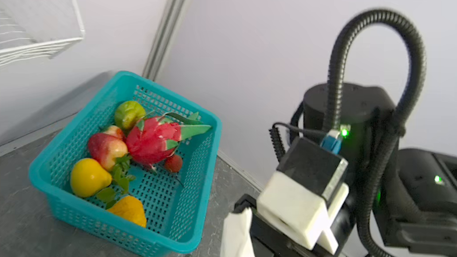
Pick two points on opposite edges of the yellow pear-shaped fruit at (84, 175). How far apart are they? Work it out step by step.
Physical span: about 5.7 cm
Opposite edges: (74, 165), (99, 190)
Apparent span = sqrt((99 - 74)^2 + (190 - 165)^2) = 35 px
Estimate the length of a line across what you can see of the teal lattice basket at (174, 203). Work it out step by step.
Physical span: about 26.2 cm
Opposite edges: (61, 131), (209, 196)
Apparent span = sqrt((209 - 61)^2 + (196 - 131)^2) = 162 px
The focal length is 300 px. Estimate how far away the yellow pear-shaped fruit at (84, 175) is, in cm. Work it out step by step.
Depth = focal length * physical span / apparent span = 300 * 5.7 / 35 = 48.9 cm
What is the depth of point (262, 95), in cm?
75.3
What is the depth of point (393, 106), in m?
0.230
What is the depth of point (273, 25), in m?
0.692
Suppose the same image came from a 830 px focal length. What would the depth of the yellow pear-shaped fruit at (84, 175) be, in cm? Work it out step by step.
Depth = focal length * physical span / apparent span = 830 * 5.7 / 35 = 135.2 cm
